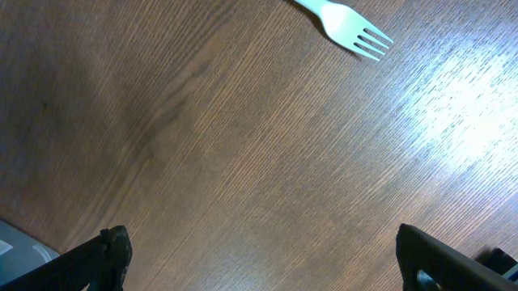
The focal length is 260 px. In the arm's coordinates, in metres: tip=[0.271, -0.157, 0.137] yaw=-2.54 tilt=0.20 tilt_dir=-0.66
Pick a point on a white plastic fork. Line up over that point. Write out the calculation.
White plastic fork: pixel (346, 25)
Where the gripper would land: (267, 144)
Offset right in the picture ≈ 0.061 m
Offset up in the picture ≈ 0.099 m
Picture right, in the arm's axes = (cos(yaw), sin(yaw)) = (cos(-2.54), sin(-2.54)) = (-0.824, -0.566)
Picture up, in the arm's axes = (-sin(yaw), cos(yaw)) = (0.566, -0.824)
Move = offset right * picture right + offset up * picture up = 0.061 * (-0.824, -0.566) + 0.099 * (0.566, -0.824) = (0.006, -0.116) m
Target = tip + move = (0.271, -0.157) + (0.006, -0.116) = (0.277, -0.273) m
Distance to move = sqrt(0.006^2 + (-0.116)^2) = 0.116 m
Lined up before moving (within 0.02 m)? 0.116 >= 0.02, so no
